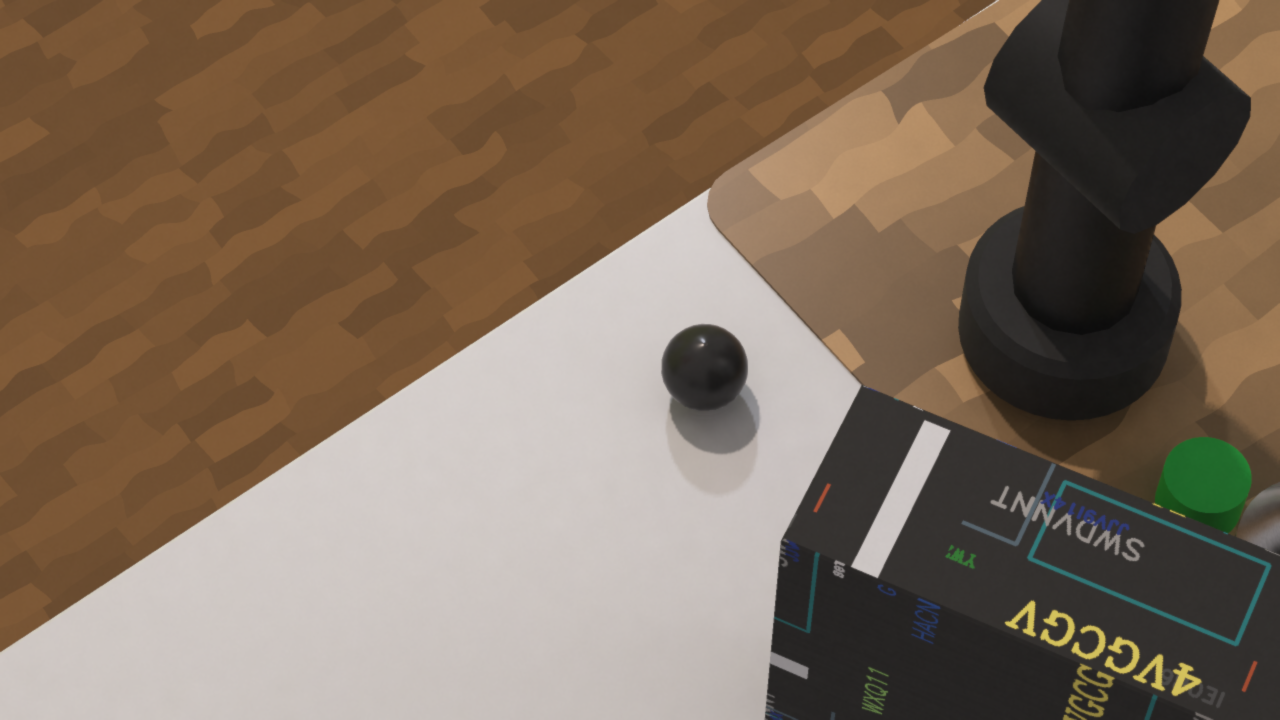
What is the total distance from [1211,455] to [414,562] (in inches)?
10.60

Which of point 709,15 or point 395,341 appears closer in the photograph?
point 395,341

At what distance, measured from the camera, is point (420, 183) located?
6.485 feet

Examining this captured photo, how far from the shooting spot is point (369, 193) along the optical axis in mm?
1972

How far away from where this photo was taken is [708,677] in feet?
3.21

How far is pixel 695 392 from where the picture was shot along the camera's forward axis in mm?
1011

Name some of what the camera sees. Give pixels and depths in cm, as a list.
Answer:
- ball (704, 367): 100.8 cm

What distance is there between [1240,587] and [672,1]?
129.0 cm

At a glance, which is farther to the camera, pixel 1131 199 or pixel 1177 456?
pixel 1177 456

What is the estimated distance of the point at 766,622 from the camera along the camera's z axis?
3.243ft

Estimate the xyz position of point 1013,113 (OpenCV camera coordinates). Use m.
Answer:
(0.116, -0.077, 0.926)

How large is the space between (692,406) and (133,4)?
113.1 cm

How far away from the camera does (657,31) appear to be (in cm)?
204.3

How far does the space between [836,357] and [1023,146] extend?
115 millimetres

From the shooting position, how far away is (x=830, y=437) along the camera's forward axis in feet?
3.37

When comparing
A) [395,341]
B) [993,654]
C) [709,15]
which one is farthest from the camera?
[709,15]

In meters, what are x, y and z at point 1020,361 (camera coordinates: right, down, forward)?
(0.128, 0.001, 1.003)

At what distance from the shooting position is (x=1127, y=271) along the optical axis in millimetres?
978
